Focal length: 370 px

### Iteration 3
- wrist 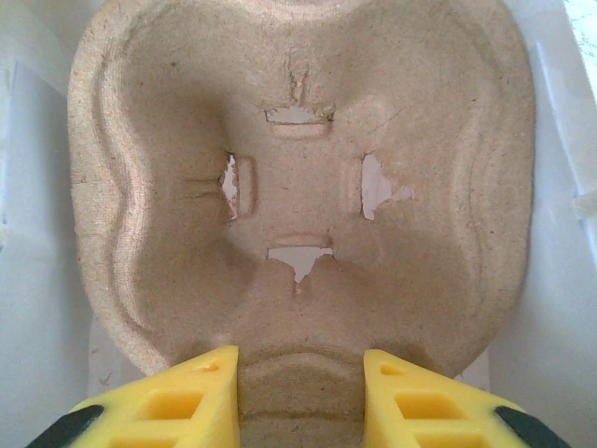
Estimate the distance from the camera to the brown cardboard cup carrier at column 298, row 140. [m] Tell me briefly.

About 0.115 metres.

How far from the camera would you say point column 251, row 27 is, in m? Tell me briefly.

Close to 0.084 metres.


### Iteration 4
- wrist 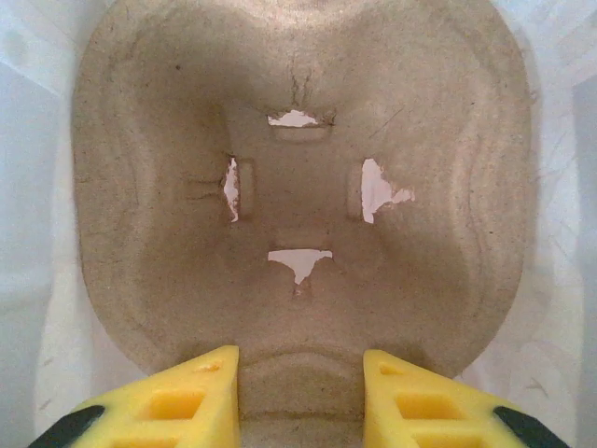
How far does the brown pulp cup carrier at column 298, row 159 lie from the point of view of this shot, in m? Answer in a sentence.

Its depth is about 0.116 metres.

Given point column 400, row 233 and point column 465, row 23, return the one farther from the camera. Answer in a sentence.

Point column 400, row 233 is the more distant one.

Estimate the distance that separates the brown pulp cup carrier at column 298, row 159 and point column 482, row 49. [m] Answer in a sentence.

My estimate is 0.057 metres.


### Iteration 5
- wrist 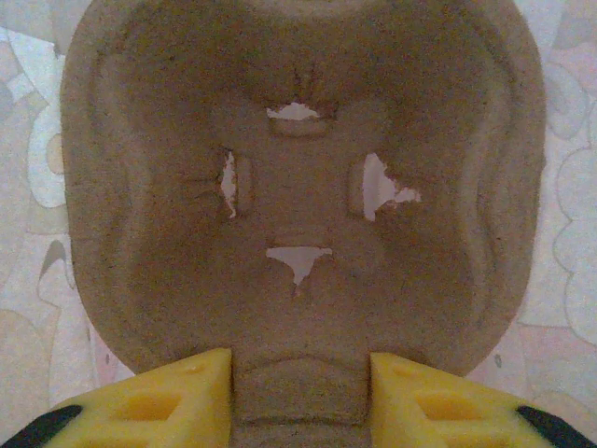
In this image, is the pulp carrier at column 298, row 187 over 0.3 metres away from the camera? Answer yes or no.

No

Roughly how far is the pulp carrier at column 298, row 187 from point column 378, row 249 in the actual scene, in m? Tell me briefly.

Looks like 0.033 metres.

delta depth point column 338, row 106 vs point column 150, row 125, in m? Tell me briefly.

Roughly 0.028 metres.


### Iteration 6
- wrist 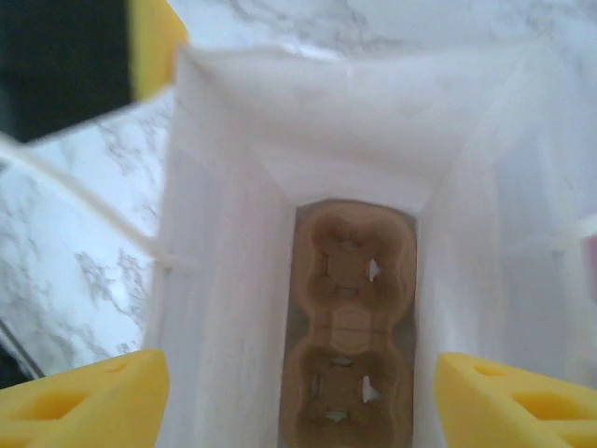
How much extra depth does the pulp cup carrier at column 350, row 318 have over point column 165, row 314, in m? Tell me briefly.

Roughly 0.179 metres farther from the camera.

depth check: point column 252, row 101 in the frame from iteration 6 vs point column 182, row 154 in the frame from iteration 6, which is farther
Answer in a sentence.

Point column 252, row 101 in the frame from iteration 6, it's more distant.

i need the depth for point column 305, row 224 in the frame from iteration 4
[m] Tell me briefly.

0.118 metres, roughly.

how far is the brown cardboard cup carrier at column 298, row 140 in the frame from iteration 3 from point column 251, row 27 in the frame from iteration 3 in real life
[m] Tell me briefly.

Around 0.038 metres.

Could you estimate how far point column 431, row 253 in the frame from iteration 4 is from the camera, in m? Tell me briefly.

0.096 metres or so.

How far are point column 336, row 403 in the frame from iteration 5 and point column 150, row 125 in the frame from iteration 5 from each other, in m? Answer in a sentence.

It's about 0.079 metres.

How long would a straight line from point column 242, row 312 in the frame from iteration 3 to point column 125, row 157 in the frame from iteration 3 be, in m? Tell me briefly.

About 0.046 metres.

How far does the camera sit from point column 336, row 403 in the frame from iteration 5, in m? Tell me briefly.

0.081 metres.

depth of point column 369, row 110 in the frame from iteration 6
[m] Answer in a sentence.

The depth is 0.164 metres.

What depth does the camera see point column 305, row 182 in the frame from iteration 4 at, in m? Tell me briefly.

Depth: 0.118 metres.

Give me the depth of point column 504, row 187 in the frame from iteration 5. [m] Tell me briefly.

Around 0.083 metres.

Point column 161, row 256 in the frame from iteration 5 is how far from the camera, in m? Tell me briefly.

Roughly 0.094 metres from the viewpoint.

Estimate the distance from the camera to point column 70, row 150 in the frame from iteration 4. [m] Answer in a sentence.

It's 0.082 metres away.

